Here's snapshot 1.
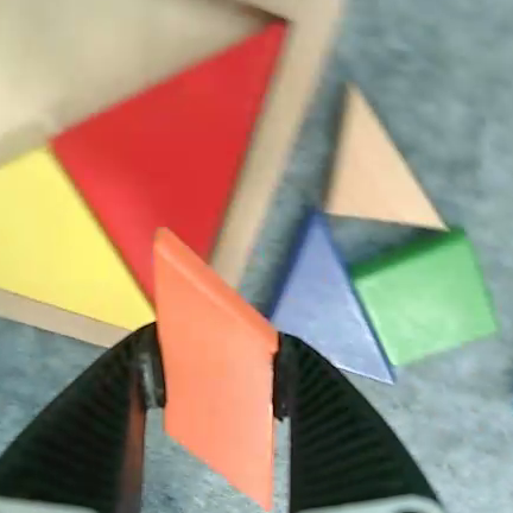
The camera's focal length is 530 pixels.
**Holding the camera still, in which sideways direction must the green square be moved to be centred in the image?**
left

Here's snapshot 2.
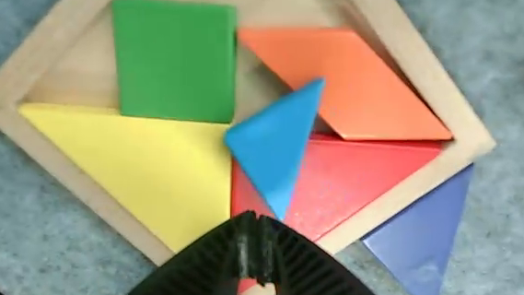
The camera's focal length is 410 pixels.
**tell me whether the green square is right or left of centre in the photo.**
left

